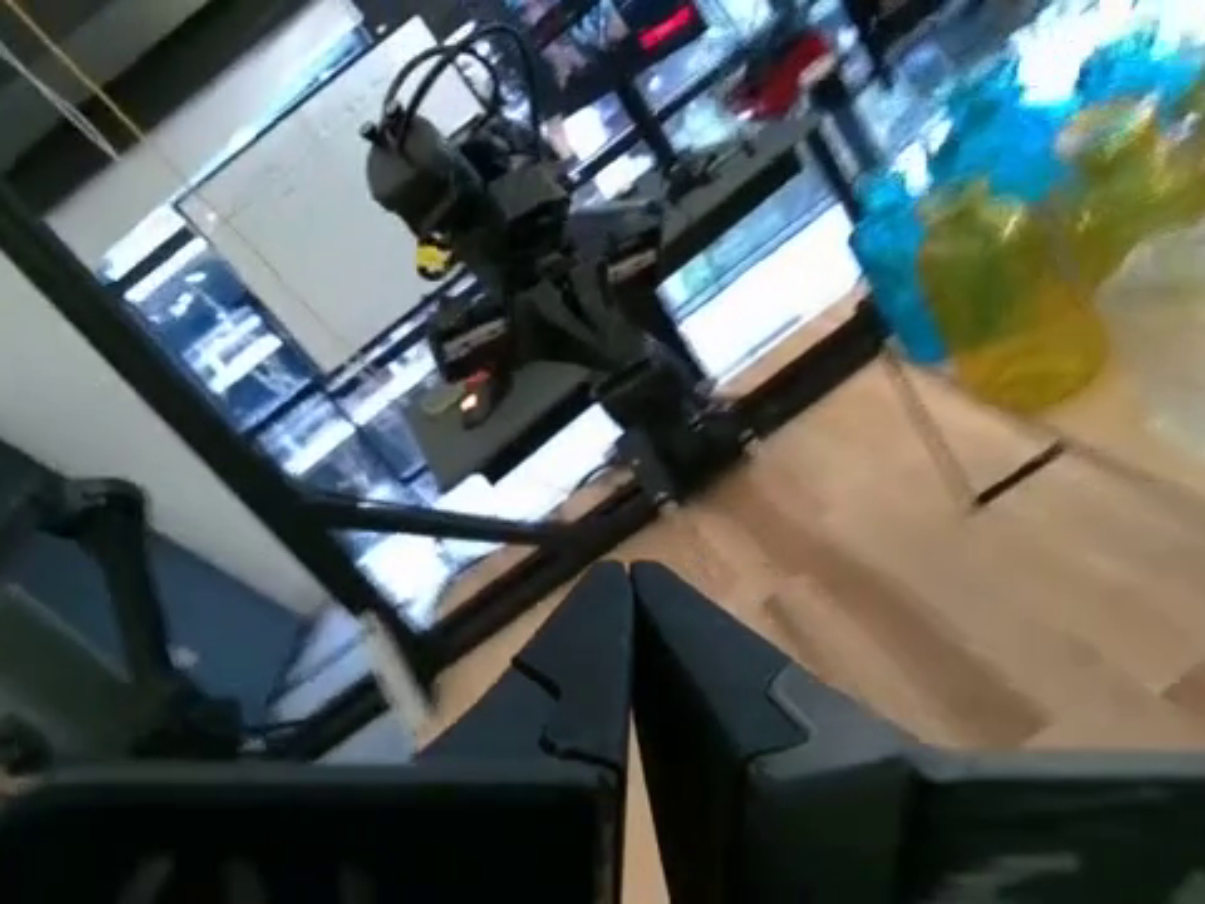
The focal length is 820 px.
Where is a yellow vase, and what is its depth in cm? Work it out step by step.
Position in the image: (1015, 315)
Edges: (955, 192), (1053, 404)
Size in the image = √((1053 - 955)² + (404 - 192)²) = 234 px
Actual size ≈ 11.3 cm
Depth = focal length · actual size / size in the image = 820 · 11.3 / 234 = 39.6 cm
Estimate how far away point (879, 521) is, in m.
0.639
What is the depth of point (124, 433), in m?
3.125
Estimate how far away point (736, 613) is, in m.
0.657
